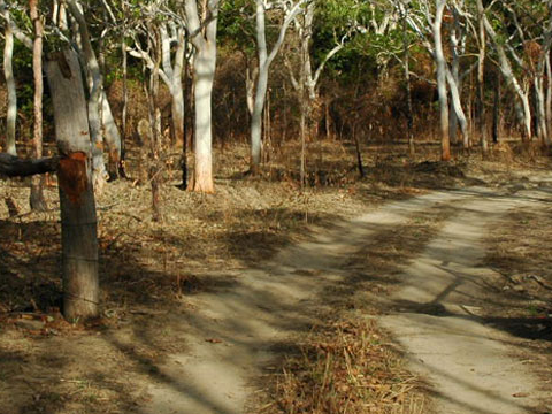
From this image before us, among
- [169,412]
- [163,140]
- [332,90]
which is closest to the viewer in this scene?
[169,412]

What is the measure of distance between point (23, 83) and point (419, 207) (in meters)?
25.3

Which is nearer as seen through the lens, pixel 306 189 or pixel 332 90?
pixel 306 189

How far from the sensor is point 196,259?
475 inches

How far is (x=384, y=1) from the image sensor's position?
125 feet

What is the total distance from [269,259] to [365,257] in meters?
1.36

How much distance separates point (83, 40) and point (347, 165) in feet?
37.9

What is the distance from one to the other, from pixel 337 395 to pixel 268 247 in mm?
7113

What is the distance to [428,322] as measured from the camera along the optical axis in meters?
8.86

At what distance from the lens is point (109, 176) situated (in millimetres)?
21708

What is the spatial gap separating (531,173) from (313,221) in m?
14.4

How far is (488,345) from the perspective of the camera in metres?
7.92

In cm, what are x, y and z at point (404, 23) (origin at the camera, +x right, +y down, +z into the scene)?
(566, -808, 4116)

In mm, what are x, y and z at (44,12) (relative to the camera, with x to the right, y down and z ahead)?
(-6611, -5567, 26940)

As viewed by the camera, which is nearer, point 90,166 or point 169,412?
point 169,412

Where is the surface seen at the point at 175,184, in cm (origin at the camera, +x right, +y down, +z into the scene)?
(-208, -48, 1980)

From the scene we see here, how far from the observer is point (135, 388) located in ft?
22.4

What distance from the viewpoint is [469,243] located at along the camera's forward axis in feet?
46.7

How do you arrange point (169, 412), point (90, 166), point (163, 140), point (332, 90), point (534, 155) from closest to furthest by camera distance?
point (169, 412) → point (90, 166) → point (163, 140) → point (534, 155) → point (332, 90)

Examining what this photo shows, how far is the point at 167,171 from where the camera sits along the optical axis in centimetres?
1789

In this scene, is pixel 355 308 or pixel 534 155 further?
pixel 534 155

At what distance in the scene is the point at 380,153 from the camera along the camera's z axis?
34.5 m

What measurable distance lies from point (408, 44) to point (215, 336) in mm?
34214
